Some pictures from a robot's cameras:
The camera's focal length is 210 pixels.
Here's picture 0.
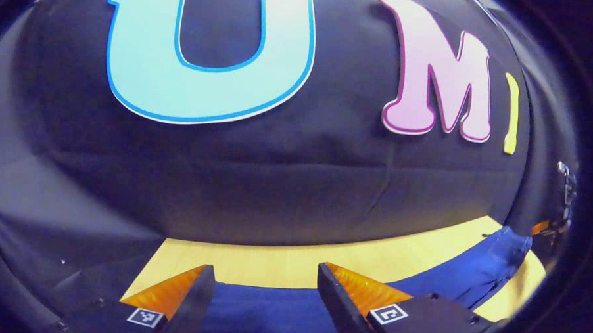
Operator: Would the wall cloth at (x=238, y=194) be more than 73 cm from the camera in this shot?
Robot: No
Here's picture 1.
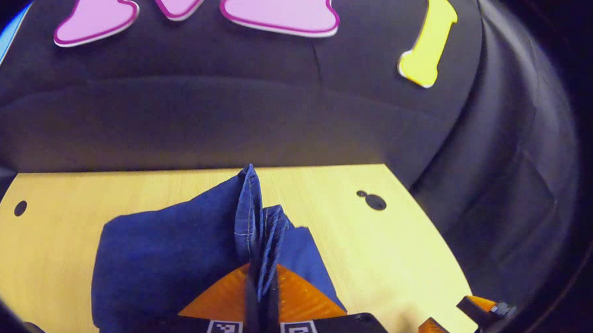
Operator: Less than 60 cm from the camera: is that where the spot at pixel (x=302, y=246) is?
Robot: Yes
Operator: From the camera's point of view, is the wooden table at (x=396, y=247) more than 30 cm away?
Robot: Yes
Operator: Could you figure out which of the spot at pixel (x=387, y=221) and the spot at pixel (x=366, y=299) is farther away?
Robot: The spot at pixel (x=387, y=221) is further away.
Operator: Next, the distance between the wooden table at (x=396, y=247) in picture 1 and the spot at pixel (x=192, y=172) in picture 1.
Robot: They're about 48.8 cm apart.
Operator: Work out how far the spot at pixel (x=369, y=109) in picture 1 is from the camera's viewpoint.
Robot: Close to 38.3 cm.
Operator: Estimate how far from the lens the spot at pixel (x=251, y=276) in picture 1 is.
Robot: Maybe 11.2 cm.
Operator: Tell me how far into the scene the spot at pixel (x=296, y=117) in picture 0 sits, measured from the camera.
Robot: Estimated at 28.9 cm.
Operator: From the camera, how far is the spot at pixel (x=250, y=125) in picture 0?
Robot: The spot at pixel (x=250, y=125) in picture 0 sits about 28.2 cm away.
